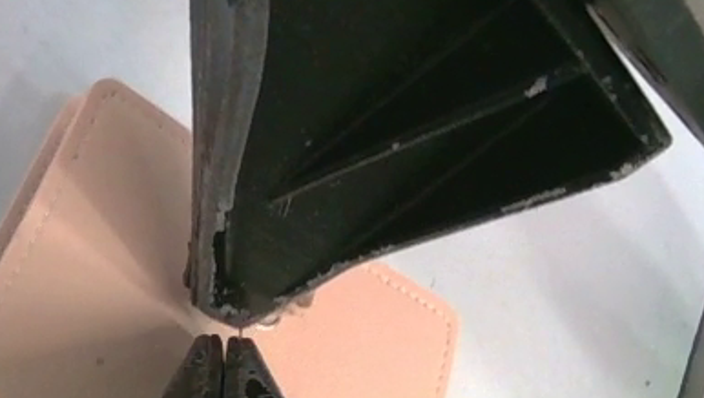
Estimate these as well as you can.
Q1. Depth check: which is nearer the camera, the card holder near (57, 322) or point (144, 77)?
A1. Going with the card holder near (57, 322).

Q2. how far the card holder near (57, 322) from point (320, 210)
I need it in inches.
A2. Best guess: 2.0 in.

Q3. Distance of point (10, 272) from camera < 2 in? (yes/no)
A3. no

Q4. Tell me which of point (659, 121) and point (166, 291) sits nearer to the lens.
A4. The closer one is point (659, 121).

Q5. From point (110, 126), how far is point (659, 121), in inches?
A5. Roughly 3.6 in.

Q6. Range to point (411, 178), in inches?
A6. The camera is 5.0 in from point (411, 178).

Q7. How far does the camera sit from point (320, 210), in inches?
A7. That's 5.0 in.

